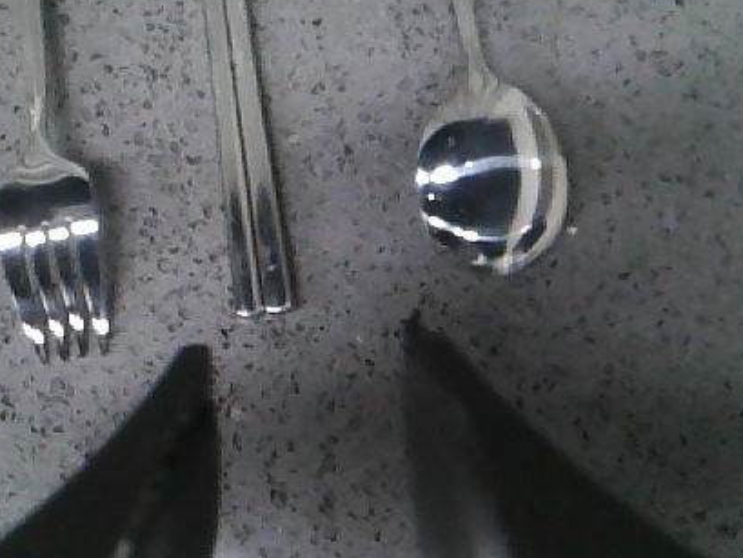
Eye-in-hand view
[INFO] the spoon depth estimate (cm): 22
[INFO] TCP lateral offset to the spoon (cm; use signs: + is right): 4
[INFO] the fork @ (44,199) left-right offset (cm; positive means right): -6
